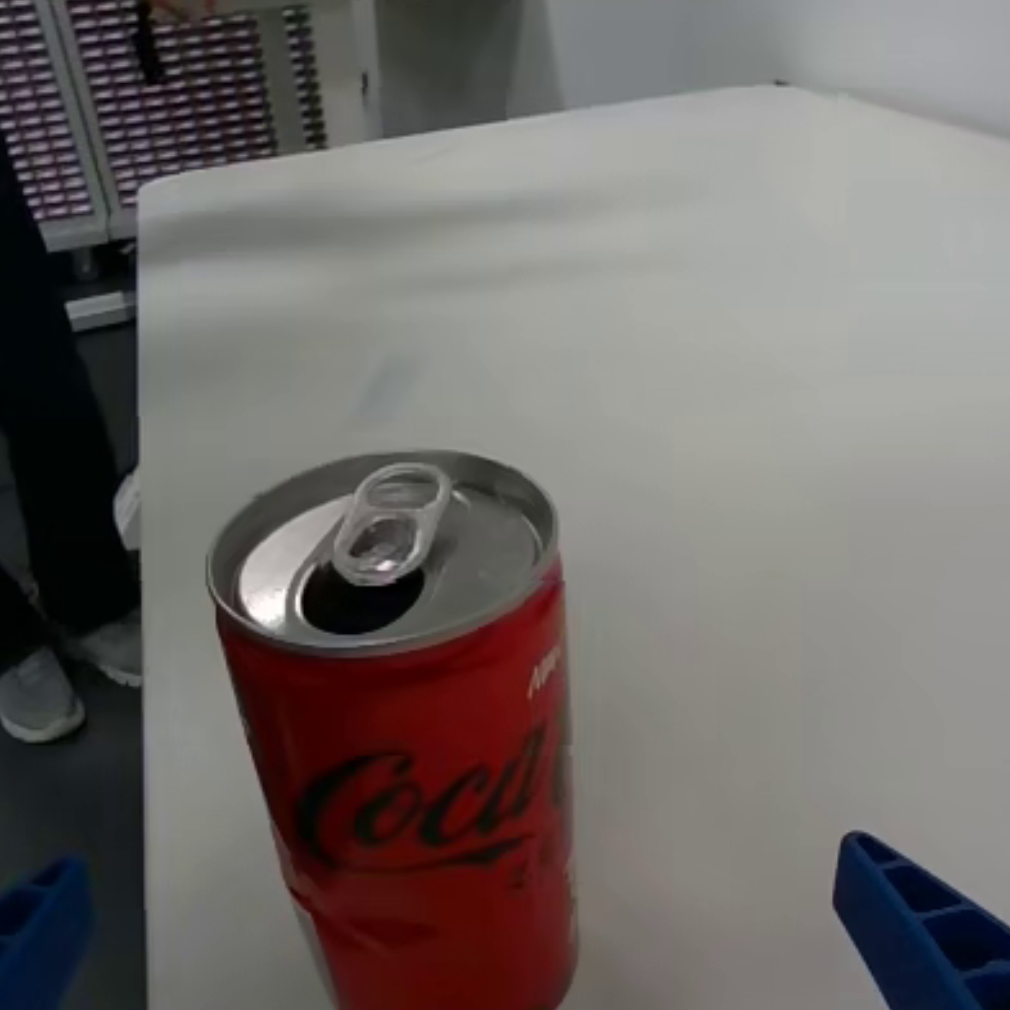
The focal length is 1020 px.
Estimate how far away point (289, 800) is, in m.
0.15
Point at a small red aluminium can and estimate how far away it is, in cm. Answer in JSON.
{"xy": [415, 764], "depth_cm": 14.0}
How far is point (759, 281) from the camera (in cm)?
51.3
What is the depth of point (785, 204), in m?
0.62
